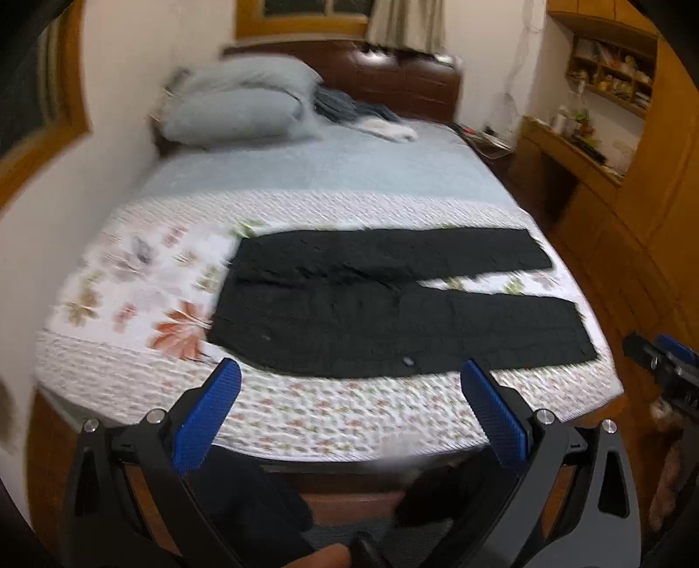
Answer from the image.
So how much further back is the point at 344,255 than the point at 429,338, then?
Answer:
5.0 inches
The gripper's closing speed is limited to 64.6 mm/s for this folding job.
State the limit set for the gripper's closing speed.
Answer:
64.6 mm/s
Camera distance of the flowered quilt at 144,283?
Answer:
21.3 inches
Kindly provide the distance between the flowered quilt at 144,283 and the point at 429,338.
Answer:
27.5 inches
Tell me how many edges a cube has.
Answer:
12 edges
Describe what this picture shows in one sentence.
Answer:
A gripper with blue-padded fingers faces a bed where a pair of dark trousers lies spread out, with pillows by the headboard and wooden furniture on the right.
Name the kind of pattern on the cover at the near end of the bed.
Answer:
A floral print
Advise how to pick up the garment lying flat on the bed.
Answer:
Pinch a fold of the garment gently and lift slowly, without catching the bedding underneath.
